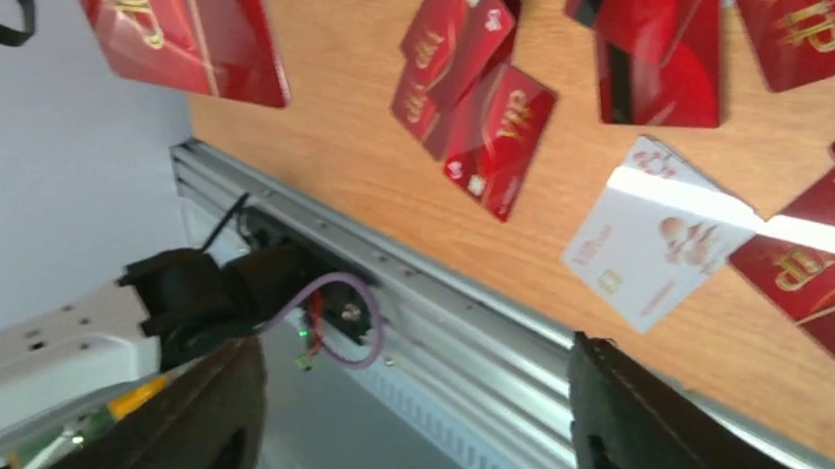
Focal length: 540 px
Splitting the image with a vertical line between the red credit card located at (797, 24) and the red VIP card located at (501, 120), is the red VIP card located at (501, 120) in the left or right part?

left

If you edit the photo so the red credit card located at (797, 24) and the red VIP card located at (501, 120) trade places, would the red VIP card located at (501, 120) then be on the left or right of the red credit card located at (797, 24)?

right

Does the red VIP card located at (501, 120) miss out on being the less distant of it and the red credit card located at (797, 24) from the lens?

yes

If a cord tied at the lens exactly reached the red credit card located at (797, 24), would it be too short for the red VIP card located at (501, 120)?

yes

